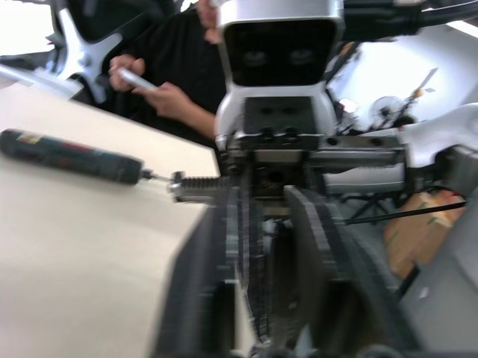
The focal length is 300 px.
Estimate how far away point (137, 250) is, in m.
0.325
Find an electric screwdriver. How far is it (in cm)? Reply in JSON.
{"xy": [71, 155], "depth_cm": 37.1}
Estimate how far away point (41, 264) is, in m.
0.259
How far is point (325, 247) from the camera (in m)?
0.069
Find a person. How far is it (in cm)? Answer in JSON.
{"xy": [161, 89], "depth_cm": 85.8}
